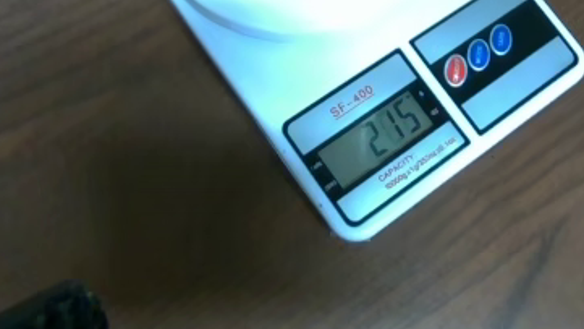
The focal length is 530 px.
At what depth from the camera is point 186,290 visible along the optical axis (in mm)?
238

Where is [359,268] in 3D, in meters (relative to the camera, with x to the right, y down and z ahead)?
(0.031, 0.046, 0.235)

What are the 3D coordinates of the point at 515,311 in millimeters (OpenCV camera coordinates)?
(98, 65, 225)

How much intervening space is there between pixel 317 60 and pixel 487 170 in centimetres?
9.6

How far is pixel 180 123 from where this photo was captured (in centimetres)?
26.0

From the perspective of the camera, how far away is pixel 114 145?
259 millimetres

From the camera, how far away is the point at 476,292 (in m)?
0.229

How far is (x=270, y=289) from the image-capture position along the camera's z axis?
0.236 metres

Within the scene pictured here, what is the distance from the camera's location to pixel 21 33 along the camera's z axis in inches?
11.02

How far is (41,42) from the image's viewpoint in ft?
0.910

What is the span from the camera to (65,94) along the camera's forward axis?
268mm

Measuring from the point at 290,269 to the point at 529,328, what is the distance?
10.8 centimetres

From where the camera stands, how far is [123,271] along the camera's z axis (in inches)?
9.54

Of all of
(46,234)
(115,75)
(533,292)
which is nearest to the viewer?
(533,292)

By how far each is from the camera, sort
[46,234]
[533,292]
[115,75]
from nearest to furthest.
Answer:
[533,292]
[46,234]
[115,75]

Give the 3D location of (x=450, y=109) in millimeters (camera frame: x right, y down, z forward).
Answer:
(74, -25, 236)

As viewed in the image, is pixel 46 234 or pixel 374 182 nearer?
pixel 374 182

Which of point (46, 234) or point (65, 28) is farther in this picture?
point (65, 28)

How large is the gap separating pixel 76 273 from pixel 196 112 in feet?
0.289

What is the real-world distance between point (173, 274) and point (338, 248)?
0.073 m

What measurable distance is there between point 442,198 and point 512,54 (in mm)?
78

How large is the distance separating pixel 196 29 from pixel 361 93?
8.4cm

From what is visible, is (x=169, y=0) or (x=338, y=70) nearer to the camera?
(x=338, y=70)
